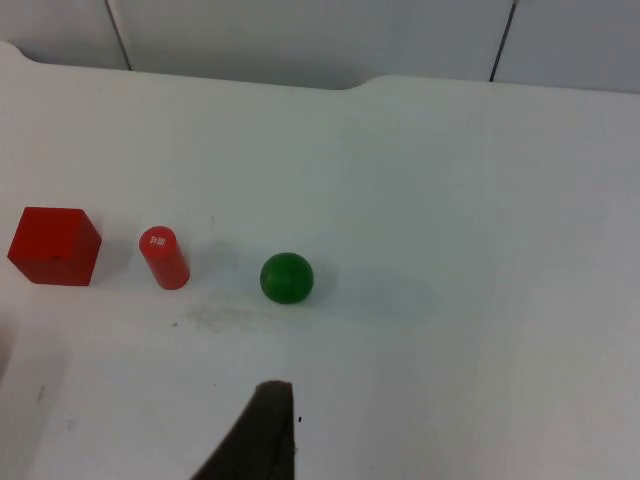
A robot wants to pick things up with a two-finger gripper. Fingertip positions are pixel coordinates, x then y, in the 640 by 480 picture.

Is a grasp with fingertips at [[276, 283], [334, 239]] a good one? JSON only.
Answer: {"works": false, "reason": "finger_hits_object"}

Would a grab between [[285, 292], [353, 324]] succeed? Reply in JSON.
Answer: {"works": false, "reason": "finger_hits_object"}

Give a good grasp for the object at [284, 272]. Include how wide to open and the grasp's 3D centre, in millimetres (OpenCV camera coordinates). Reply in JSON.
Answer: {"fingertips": [[248, 290], [325, 282]], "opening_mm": 65, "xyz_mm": [-27, 25, 518]}

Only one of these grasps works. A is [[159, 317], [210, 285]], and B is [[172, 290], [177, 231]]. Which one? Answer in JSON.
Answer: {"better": "B", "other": "misses"}

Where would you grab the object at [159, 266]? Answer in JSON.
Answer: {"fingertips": [[136, 273], [195, 249]]}

